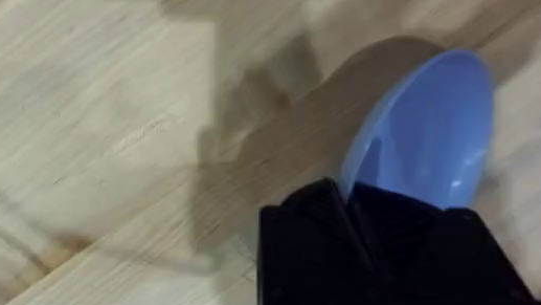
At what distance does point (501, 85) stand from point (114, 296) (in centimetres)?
32.5

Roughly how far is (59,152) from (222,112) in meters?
0.106

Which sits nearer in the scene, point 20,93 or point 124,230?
point 20,93

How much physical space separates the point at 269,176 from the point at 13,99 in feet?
0.552

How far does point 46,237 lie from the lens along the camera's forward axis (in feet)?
0.802

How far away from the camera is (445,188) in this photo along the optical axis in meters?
0.266

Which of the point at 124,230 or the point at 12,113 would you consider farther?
the point at 124,230

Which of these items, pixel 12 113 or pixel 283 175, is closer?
pixel 12 113

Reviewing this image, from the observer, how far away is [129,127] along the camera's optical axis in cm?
24.0

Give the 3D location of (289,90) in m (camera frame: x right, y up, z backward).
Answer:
(0.012, 0.041, -0.259)

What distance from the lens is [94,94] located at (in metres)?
0.231

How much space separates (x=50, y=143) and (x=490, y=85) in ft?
0.911

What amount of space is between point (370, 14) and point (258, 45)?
0.078 metres

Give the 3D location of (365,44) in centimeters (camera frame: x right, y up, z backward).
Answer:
(6.4, 7.2, -26.4)

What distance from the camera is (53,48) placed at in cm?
22.1

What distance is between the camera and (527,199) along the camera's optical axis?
1.091 feet

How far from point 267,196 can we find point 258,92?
0.074 metres

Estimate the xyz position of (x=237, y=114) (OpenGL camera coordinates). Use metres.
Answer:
(-0.023, 0.025, -0.255)

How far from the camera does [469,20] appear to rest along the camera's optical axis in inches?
10.91

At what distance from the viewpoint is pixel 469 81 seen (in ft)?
0.793

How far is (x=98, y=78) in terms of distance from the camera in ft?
0.754
